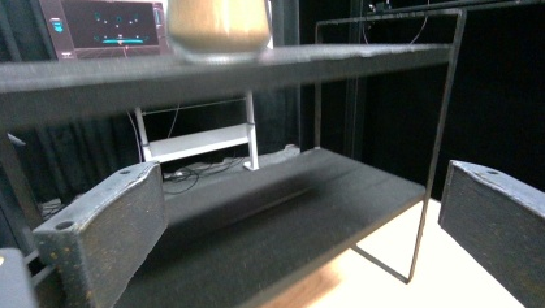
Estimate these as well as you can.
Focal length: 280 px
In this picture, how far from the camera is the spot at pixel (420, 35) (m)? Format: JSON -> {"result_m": 1.151}
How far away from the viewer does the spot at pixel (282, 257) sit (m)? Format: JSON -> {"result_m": 0.208}
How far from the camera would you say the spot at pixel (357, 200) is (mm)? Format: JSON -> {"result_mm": 275}
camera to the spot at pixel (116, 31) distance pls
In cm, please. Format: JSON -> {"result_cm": 142.7}
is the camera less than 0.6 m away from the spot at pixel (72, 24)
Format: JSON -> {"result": false}
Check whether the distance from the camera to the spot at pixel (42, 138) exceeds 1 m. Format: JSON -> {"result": true}
